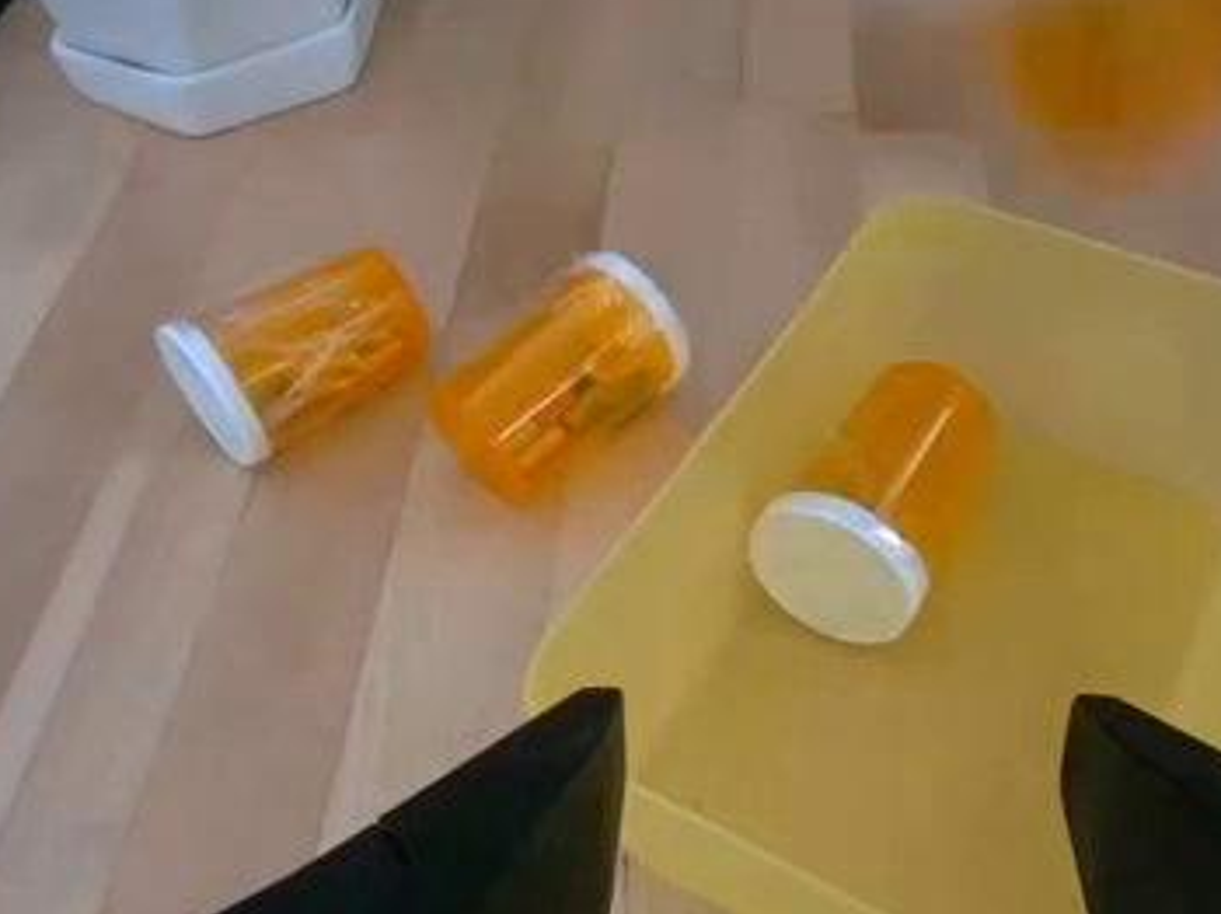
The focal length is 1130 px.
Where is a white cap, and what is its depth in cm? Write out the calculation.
Location: (842, 566)
Endpoints: (759, 516), (913, 618)
Size in pixels = √((913 − 759)² + (618 − 516)²) = 185 px
True size ≈ 4.5 cm
Depth = focal length × true size / size in pixels = 1130 × 4.5 / 185 = 27.5 cm
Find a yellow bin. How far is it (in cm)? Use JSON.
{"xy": [842, 769], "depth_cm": 27.7}
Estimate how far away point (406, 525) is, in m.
0.327
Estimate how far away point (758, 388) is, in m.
0.274
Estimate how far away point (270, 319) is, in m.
0.322
